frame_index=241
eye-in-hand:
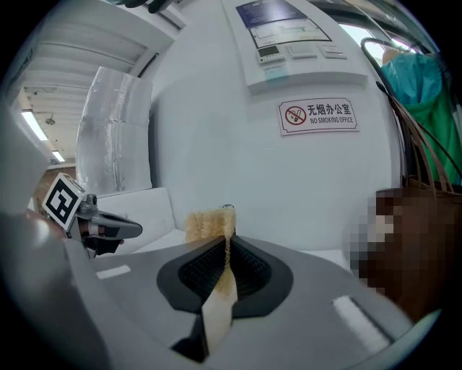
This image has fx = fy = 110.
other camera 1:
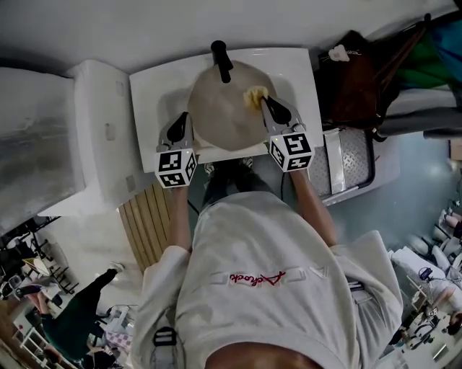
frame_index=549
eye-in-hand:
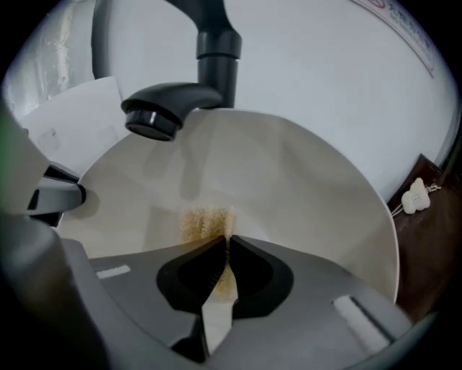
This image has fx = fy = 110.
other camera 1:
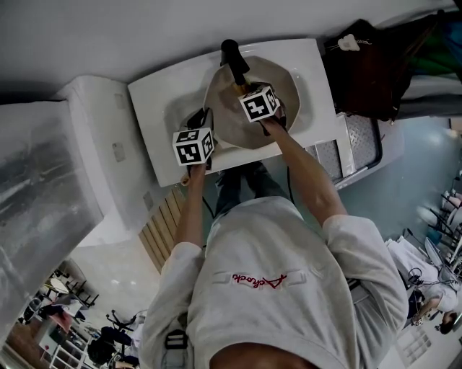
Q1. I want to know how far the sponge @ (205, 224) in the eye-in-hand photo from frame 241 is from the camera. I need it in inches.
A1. 4.7

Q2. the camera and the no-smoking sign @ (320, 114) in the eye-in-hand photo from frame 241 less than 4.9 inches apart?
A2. nope

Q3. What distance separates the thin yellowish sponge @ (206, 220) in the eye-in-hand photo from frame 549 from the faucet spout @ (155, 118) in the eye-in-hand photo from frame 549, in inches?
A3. 4.4

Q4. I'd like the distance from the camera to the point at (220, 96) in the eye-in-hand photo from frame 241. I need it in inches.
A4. 14.6

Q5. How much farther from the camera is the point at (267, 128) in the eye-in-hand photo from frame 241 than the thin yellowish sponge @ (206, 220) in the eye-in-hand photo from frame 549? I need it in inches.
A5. 7.6

